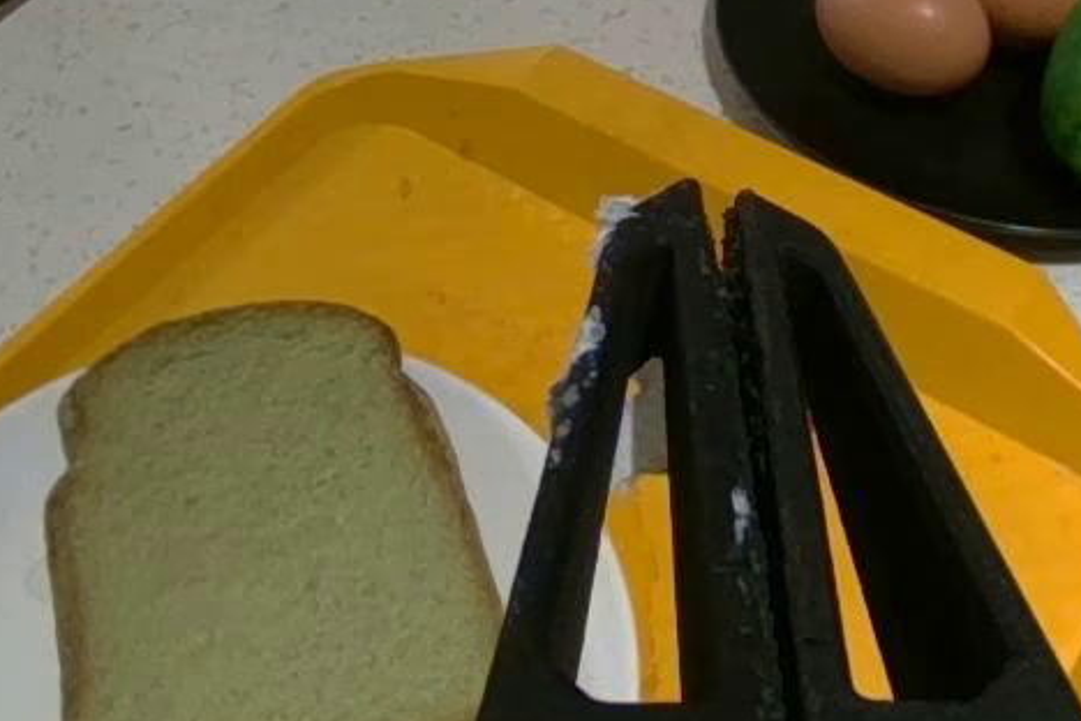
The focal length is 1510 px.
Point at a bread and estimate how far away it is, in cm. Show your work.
Position in the image: (271, 590)
Edge pixels: (54, 612), (470, 516)
Apparent size = √((470 - 54)² + (612 - 516)²) = 427 px
True size ≈ 10.4 cm
Depth = focal length × true size / apparent size = 1510 × 10.4 / 427 = 36.8 cm
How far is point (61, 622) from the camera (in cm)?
36.6
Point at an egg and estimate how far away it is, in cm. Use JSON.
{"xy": [908, 35], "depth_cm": 48.2}
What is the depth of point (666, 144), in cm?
46.1
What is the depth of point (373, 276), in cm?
46.5
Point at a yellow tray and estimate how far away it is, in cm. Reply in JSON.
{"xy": [416, 186], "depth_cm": 48.9}
